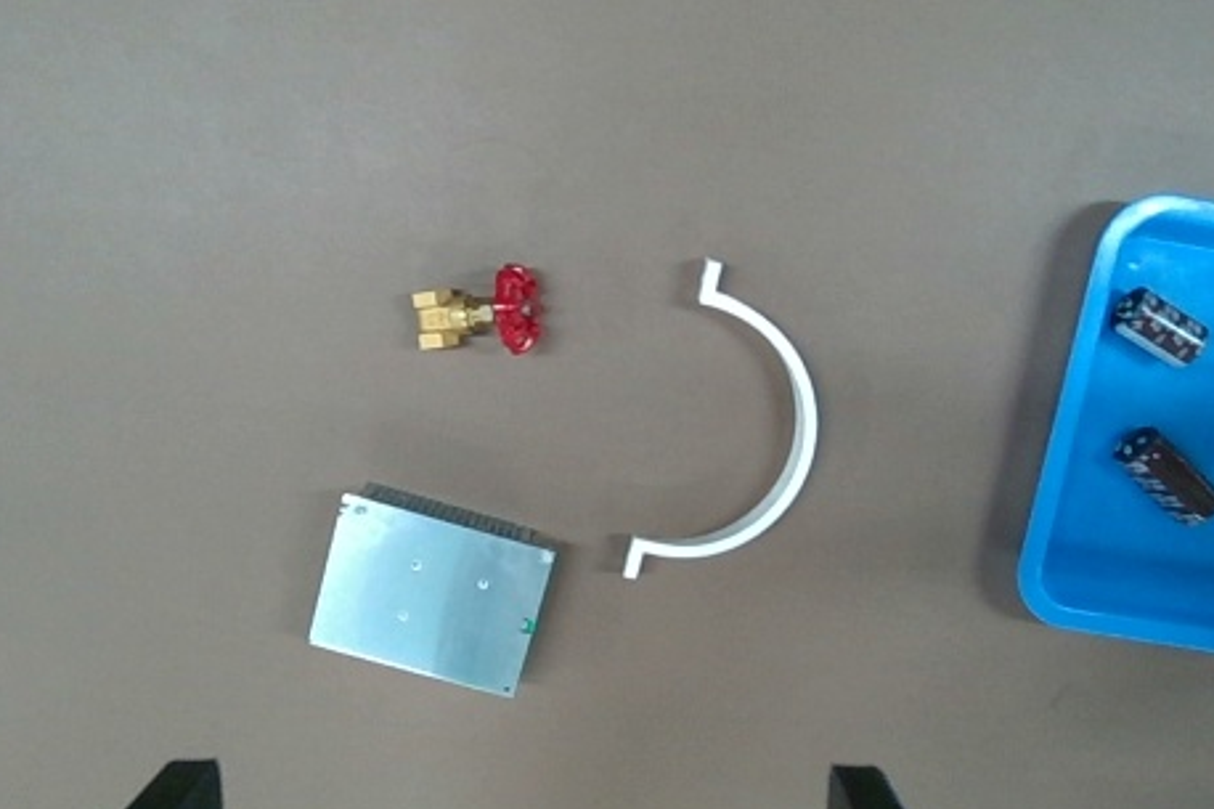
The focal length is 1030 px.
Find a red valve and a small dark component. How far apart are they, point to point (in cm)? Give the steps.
Red valve: at (518, 309), depth ≈ 58.2 cm
Small dark component: at (1172, 481), depth ≈ 61.5 cm
Gap in the image plane ≈ 40.4 cm
Depth gap = 61.5 − 58.2 = 3.3 cm
Straight-line distance = √(gap in the image plane² + depth gap²) = √(40.4² + 3.3²) = 40.5 cm
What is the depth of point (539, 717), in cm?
67.2
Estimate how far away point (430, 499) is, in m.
0.65
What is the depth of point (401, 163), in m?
0.61
